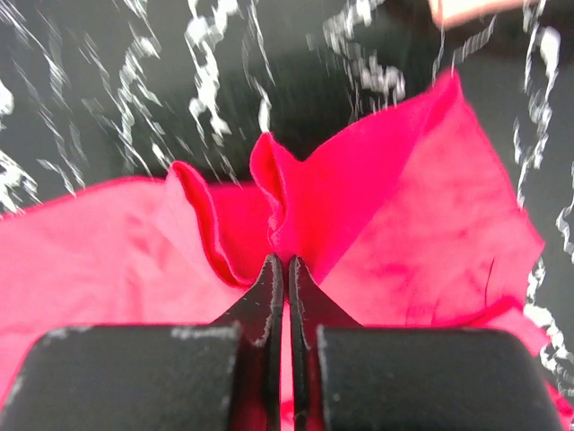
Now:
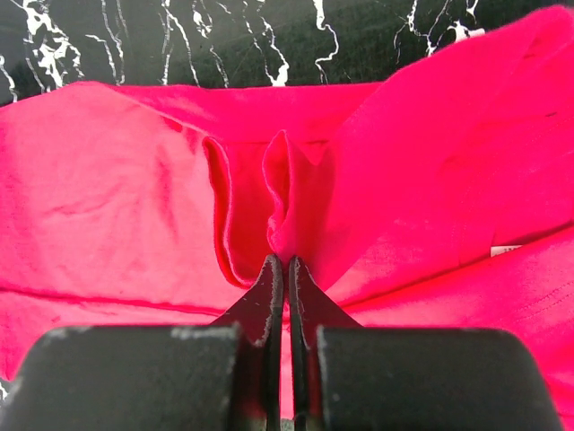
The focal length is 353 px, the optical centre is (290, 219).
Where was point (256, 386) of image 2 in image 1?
on the gripper
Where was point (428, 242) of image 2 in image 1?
hidden
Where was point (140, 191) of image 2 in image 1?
[108, 306]
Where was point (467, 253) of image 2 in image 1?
hidden
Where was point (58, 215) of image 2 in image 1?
[13, 334]
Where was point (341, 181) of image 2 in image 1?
hidden
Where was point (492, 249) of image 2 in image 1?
hidden
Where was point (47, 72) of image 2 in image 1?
out of view
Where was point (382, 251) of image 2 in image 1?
hidden
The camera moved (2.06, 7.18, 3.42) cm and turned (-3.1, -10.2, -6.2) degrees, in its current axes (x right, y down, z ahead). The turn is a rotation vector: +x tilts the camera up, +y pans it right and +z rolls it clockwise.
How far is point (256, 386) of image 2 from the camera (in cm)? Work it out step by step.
In image 1: it moves with the camera, so can't triangulate
Estimated depth ≈ 5.3 cm
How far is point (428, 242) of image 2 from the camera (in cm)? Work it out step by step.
In image 1: hidden, so can't triangulate
Estimated depth ≈ 23.5 cm
